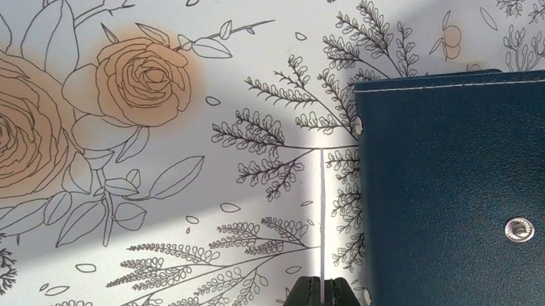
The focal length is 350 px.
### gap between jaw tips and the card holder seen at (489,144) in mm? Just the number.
71

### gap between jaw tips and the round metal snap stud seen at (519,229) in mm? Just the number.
71

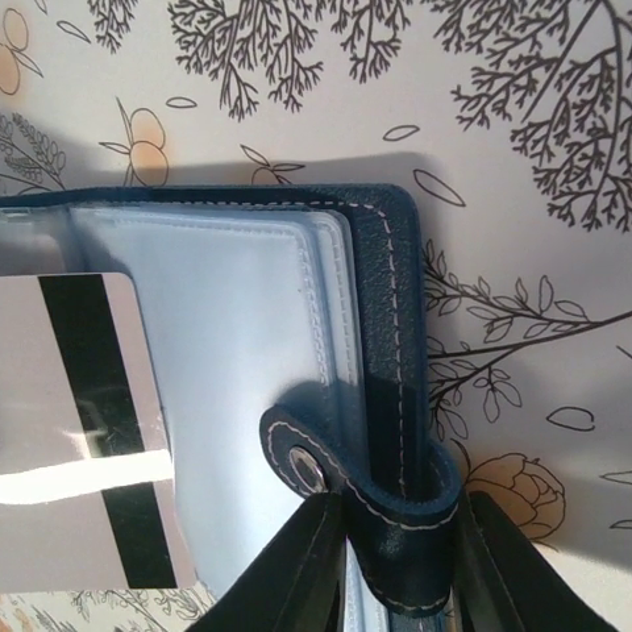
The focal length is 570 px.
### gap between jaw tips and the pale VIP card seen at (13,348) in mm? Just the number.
89

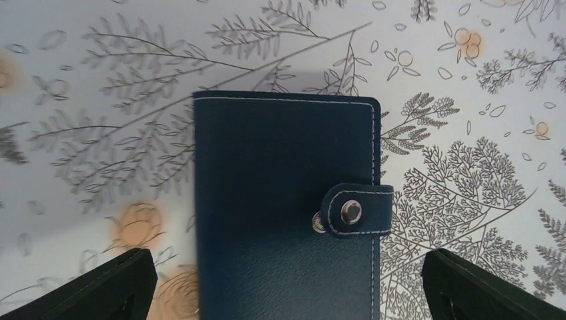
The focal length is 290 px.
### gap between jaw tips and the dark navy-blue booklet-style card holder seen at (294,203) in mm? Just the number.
27

